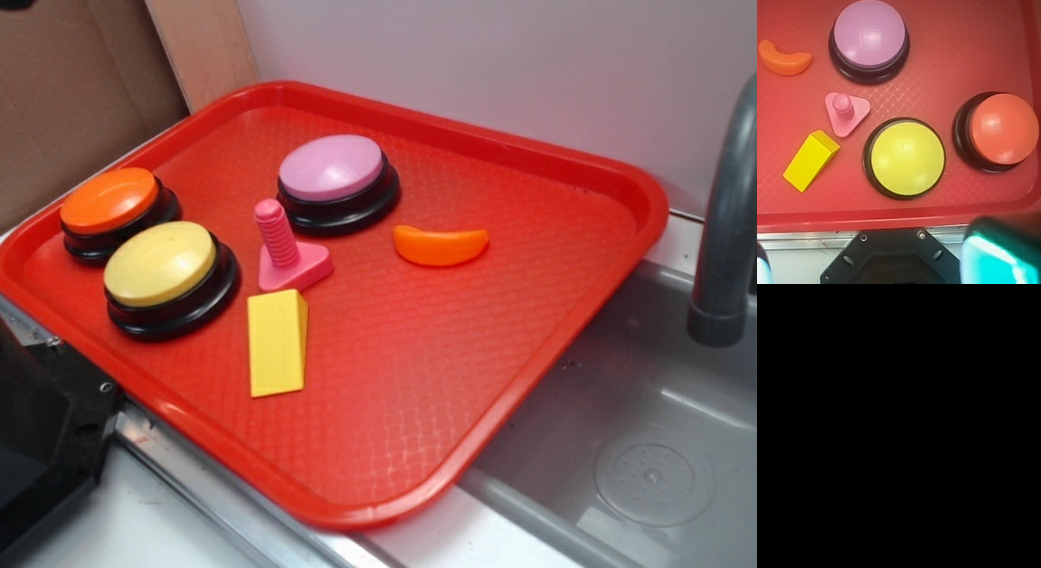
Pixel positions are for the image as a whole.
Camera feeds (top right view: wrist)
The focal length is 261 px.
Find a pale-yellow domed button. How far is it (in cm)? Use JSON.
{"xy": [903, 158], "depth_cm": 24.4}
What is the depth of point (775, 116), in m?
0.28
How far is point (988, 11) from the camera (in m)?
0.29
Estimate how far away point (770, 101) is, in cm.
28.0
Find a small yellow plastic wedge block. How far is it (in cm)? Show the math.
Position in the image: (811, 160)
Opposite edges: (790, 183), (828, 136)
Size in the image = √((828 - 790)² + (183 - 136)²) = 60 px
Real size ≈ 6.3 cm
Depth = focal length × real size / size in the image = 261 × 6.3 / 60 = 27.4 cm
